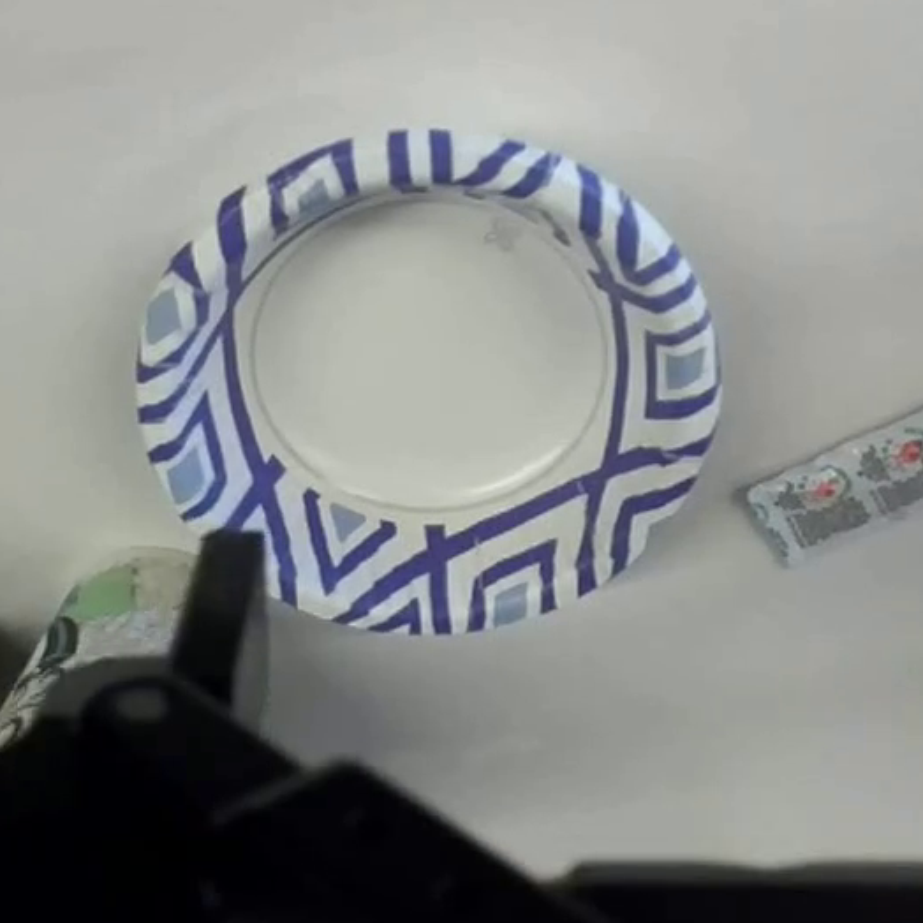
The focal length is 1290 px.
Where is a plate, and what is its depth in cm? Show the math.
Pixel: (430, 349)
Endpoints: (221, 204), (641, 550)
Size in pixels = √((641 - 221)² + (550 - 204)²) = 544 px
Physical size ≈ 14.5 cm
Depth = focal length × physical size / size in pixels = 1290 × 14.5 / 544 = 34.4 cm
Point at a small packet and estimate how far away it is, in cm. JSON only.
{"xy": [888, 469], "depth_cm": 37.0}
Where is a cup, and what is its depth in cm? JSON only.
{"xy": [120, 598], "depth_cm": 37.9}
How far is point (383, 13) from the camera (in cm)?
31.3
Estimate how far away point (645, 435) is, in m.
0.342
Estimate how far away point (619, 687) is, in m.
0.429
